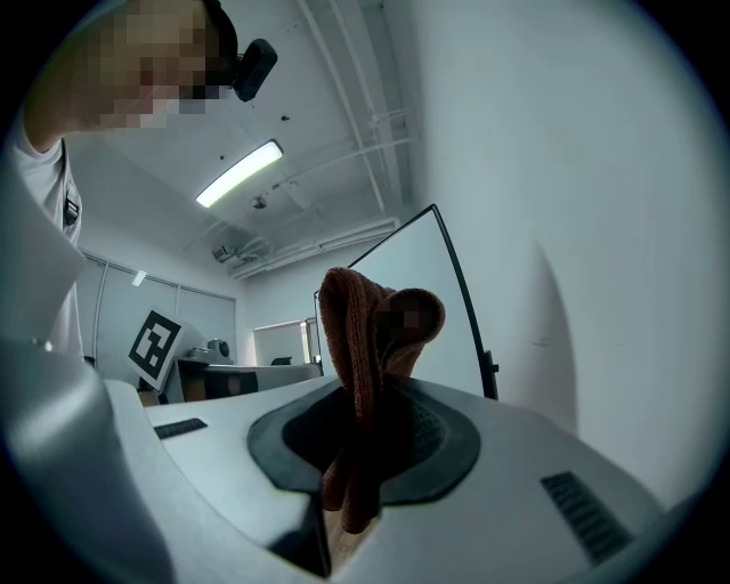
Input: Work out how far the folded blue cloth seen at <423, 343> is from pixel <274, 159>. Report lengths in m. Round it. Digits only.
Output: no folded blue cloth visible
Input: depth check: the cloth beyond pixel <289, 193>?
Output: no
Input: Depth reading at pixel <246, 242>? Report lengths in m. Round it. Digits only.
Output: 3.1
